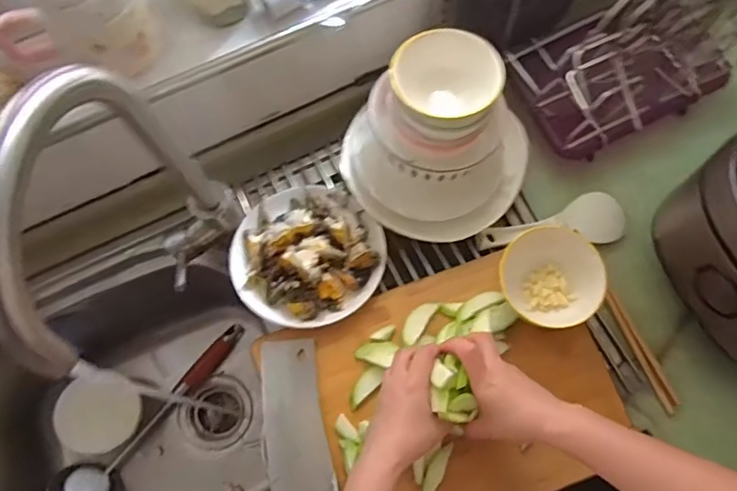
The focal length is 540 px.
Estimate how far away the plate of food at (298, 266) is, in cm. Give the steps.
Edge pixels: (229, 257), (387, 257)
Actual span ≈ 18.2 cm
Span in pixels = 387 - 229 = 158 px
Distance from the camera = focal length × actual span / span in pixels = 540 × 18.2 / 158 = 62.2 cm
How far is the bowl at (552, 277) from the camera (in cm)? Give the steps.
Edge pixels: (499, 277), (607, 277)
Actual span ≈ 12.2 cm
Span in pixels = 607 - 499 = 108 px
Distance from the camera = focal length × actual span / span in pixels = 540 × 12.2 / 108 = 61.0 cm
